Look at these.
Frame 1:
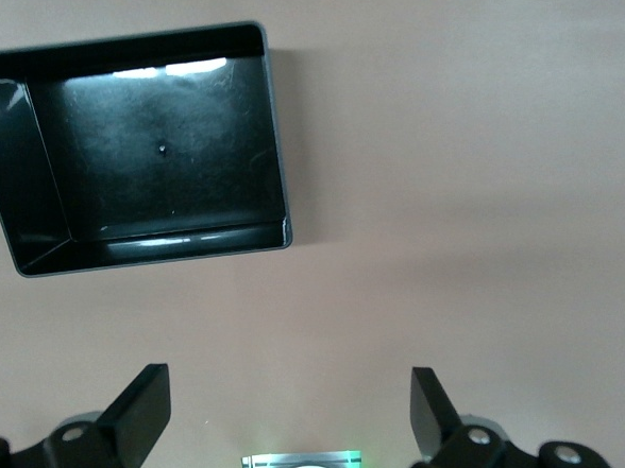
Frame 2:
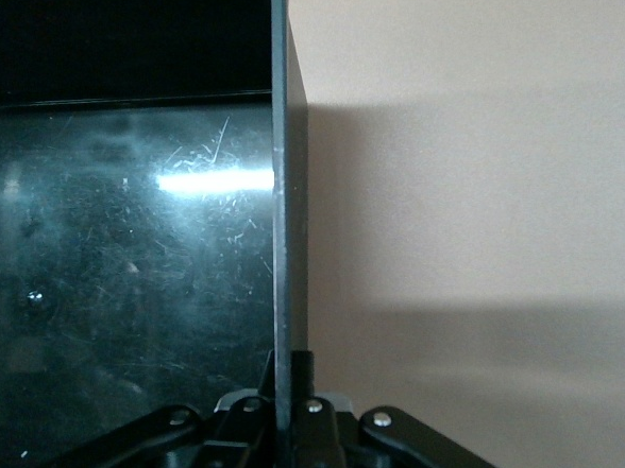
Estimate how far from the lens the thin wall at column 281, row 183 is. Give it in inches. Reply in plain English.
That's 4.2 inches.

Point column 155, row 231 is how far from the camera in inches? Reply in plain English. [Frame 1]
It's about 22.4 inches away.

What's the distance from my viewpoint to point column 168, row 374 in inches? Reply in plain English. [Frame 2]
8.7 inches.

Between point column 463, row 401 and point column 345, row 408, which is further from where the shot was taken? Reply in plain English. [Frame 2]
Point column 463, row 401 is the farther one.

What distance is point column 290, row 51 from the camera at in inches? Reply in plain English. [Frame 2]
The camera is 4.8 inches from point column 290, row 51.

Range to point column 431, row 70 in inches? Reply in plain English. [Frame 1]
About 20.1 inches.

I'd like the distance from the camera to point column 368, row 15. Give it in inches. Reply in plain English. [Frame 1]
Maybe 19.4 inches.

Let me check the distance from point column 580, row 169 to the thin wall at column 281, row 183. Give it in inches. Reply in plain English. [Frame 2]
About 6.7 inches, straight-line.

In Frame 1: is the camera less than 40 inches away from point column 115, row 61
Yes.

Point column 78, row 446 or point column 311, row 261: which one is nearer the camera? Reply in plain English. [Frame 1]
Point column 78, row 446 is nearer the lens.

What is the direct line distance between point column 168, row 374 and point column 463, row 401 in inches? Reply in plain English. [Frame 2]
That's roughly 6.1 inches.

